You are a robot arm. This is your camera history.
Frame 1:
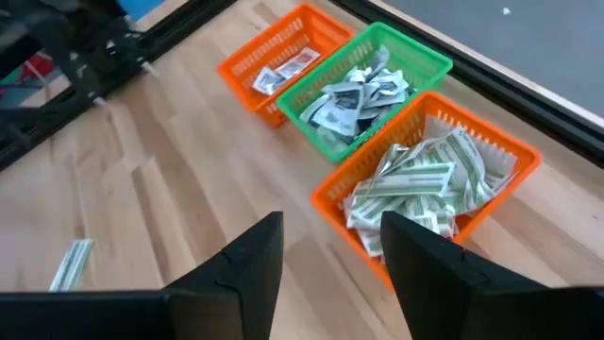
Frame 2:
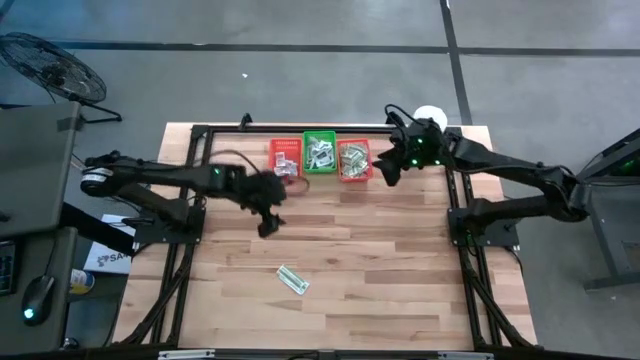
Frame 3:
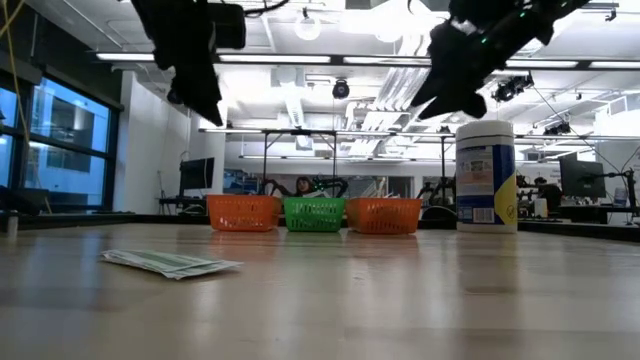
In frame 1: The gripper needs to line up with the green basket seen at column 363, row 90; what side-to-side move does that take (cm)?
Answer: right: 4.3
